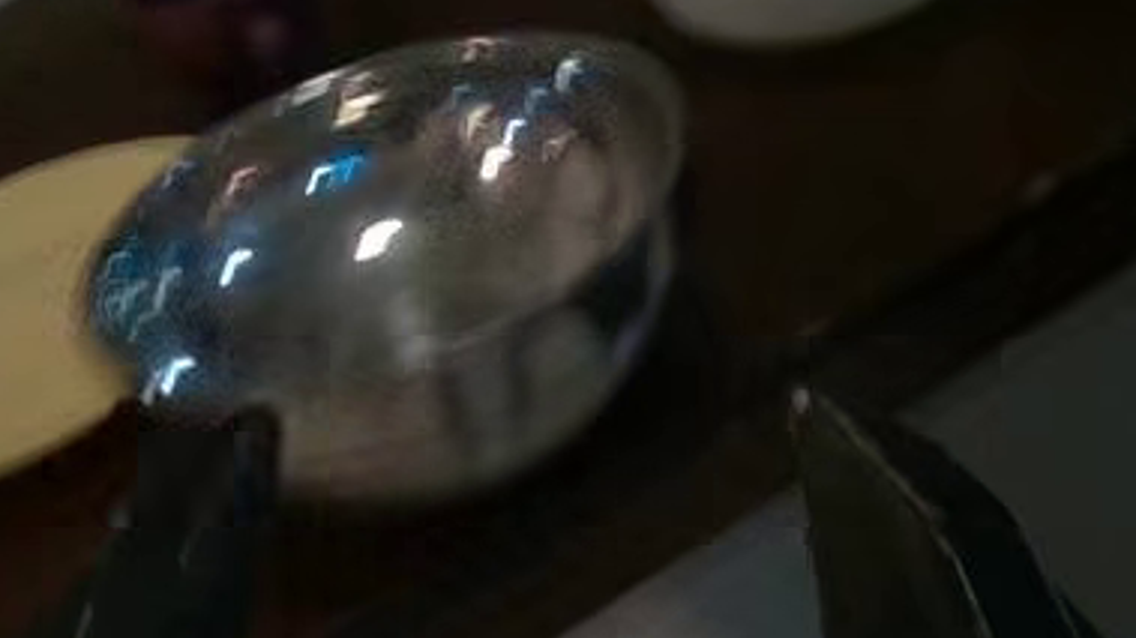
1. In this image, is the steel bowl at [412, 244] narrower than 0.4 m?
yes
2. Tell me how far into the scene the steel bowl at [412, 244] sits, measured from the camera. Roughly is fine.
39 cm
